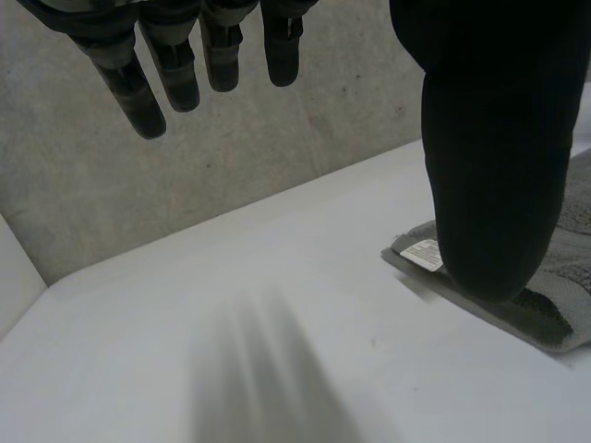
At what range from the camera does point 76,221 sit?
65.8 centimetres

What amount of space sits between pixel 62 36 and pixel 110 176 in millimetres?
233

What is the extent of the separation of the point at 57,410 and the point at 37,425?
1.6 cm

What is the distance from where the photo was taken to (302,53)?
0.690 metres

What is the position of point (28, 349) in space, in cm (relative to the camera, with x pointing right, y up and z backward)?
(-32.7, -15.2, -43.8)

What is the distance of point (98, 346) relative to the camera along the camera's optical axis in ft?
1.282

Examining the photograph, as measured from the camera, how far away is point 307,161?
74.9 cm

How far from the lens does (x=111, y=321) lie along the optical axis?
0.438 meters

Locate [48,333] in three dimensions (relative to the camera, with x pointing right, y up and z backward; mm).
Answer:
(-319, -140, -461)

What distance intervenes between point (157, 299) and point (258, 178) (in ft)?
1.128

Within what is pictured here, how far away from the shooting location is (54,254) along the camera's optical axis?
0.662m

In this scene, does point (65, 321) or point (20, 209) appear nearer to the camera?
point (65, 321)

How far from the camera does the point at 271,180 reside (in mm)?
738

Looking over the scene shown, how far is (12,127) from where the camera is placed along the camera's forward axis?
59.5 centimetres

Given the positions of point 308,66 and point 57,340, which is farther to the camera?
point 308,66

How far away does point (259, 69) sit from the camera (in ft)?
2.219

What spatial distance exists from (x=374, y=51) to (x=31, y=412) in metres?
0.766

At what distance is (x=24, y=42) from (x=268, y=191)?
0.467m

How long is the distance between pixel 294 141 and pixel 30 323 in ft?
1.747

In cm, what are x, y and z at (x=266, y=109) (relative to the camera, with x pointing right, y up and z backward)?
(-5.8, 22.3, -69.9)

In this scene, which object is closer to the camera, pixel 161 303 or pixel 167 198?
pixel 161 303
